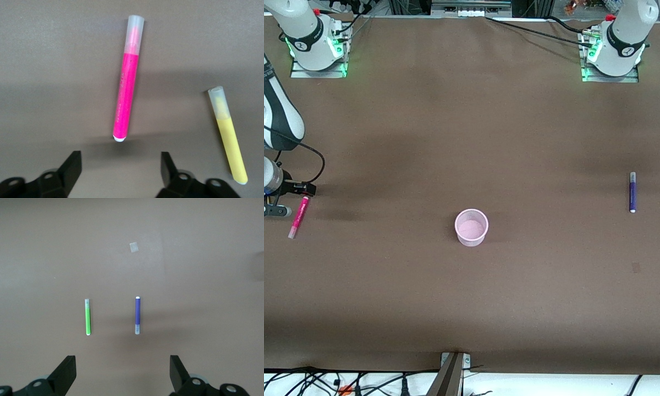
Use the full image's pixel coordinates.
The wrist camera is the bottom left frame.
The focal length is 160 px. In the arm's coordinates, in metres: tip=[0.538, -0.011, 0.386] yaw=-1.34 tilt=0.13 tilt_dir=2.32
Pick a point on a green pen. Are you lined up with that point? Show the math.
Green pen: pixel (87, 317)
Where the gripper would land: (143, 299)
Error right in the image ~ -0.194 m
Error up in the image ~ -0.058 m
Image right, in the arm's axes = (cos(yaw), sin(yaw)) = (cos(-1.34), sin(-1.34)) = (0.229, -0.973)
Image up, in the arm's axes = (-sin(yaw), cos(yaw)) = (0.973, 0.229)
Move = error right * image right + error up * image up = -0.194 * (0.229, -0.973) + (-0.058) * (0.973, 0.229) = (-0.101, 0.175) m
New position = tip + move = (0.538, -0.011) + (-0.101, 0.175) = (0.437, 0.164) m
Distance to move = sqrt((-0.101)**2 + 0.175**2) = 0.202 m
Lined up (within 0.02 m)? 0.202 >= 0.02, so no
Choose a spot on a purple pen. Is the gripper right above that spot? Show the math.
Purple pen: pixel (137, 315)
Where the gripper would land: (143, 299)
Error right in the image ~ -0.020 m
Error up in the image ~ -0.054 m
Image right, in the arm's axes = (cos(yaw), sin(yaw)) = (cos(-1.34), sin(-1.34)) = (0.229, -0.973)
Image up, in the arm's axes = (-sin(yaw), cos(yaw)) = (0.973, 0.229)
Move = error right * image right + error up * image up = -0.020 * (0.229, -0.973) + (-0.054) * (0.973, 0.229) = (-0.057, 0.007) m
New position = tip + move = (0.538, -0.011) + (-0.057, 0.007) = (0.481, -0.004) m
Distance to move = sqrt((-0.057)**2 + 0.007**2) = 0.057 m
Lined up (within 0.02 m)? 0.057 >= 0.02, so no
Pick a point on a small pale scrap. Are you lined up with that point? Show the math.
Small pale scrap: pixel (134, 247)
Where the gripper would land: (143, 299)
Error right in the image ~ -0.026 m
Error up in the image ~ 0.173 m
Image right, in the arm's axes = (cos(yaw), sin(yaw)) = (cos(-1.34), sin(-1.34)) = (0.229, -0.973)
Image up, in the arm's axes = (-sin(yaw), cos(yaw)) = (0.973, 0.229)
Move = error right * image right + error up * image up = -0.026 * (0.229, -0.973) + 0.173 * (0.973, 0.229) = (0.162, 0.065) m
New position = tip + move = (0.538, -0.011) + (0.162, 0.065) = (0.700, 0.054) m
Distance to move = sqrt(0.162**2 + 0.065**2) = 0.175 m
Lined up (within 0.02 m)? 0.175 >= 0.02, so no
